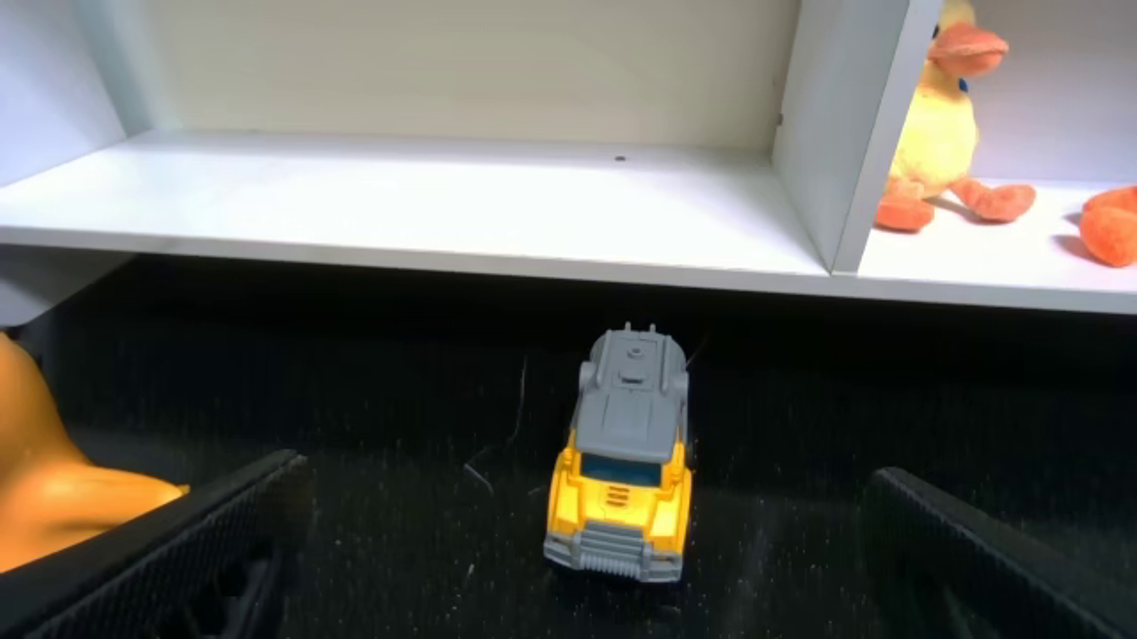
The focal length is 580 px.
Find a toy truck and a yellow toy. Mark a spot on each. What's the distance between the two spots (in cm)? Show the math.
Toy truck: at (622, 473), depth ≈ 22.5 cm
Yellow toy: at (930, 169), depth ≈ 32.9 cm
Difference across the image ≈ 24.0 cm
Depth difference = 32.9 - 22.5 = 10.4 cm
Straight-line distance = √(difference across the image² + depth difference²) = √(24.0² + 10.4²) = 26.2 cm
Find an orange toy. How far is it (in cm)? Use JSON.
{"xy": [68, 497], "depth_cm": 19.1}
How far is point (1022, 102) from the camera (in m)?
0.378
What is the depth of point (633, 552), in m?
0.224
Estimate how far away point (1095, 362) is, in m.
0.364
